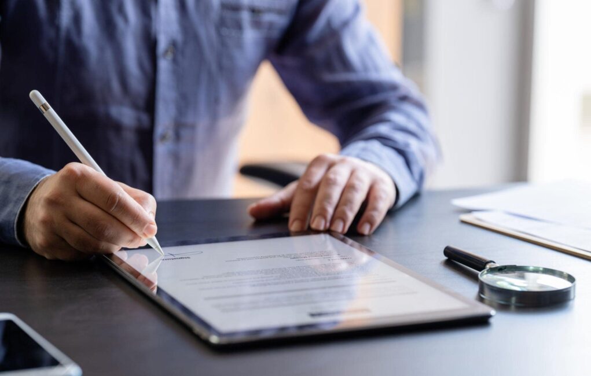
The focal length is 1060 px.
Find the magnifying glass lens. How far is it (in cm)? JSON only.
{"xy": [525, 281], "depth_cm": 73.8}
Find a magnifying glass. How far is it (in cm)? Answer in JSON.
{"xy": [516, 281], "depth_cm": 73.8}
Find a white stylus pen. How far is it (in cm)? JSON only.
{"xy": [74, 144], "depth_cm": 86.2}
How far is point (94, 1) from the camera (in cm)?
123.5
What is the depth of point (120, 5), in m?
1.245
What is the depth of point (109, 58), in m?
1.251
